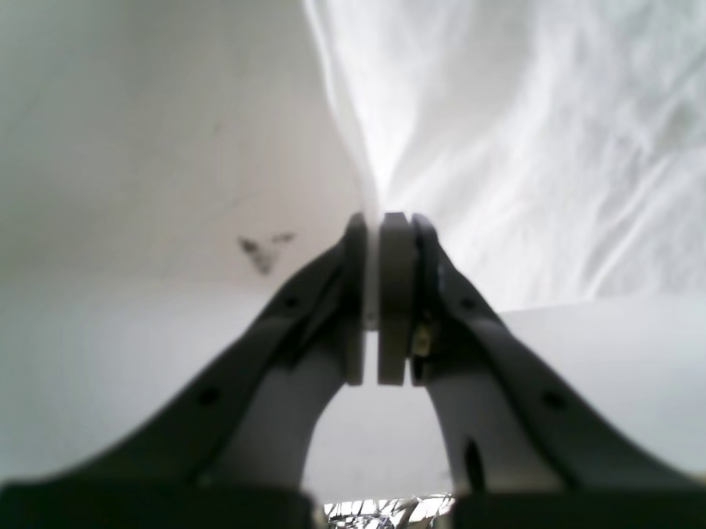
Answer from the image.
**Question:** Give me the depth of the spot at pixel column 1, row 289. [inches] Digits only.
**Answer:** 5.0

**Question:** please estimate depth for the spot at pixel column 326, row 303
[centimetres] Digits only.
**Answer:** 8.8

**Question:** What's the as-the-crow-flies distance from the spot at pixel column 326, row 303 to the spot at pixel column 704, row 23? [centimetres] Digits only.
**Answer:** 23.5

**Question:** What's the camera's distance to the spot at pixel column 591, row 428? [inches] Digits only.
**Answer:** 2.2

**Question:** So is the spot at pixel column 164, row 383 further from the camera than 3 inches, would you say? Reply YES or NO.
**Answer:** YES

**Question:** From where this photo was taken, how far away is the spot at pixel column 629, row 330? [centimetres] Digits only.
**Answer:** 17.9

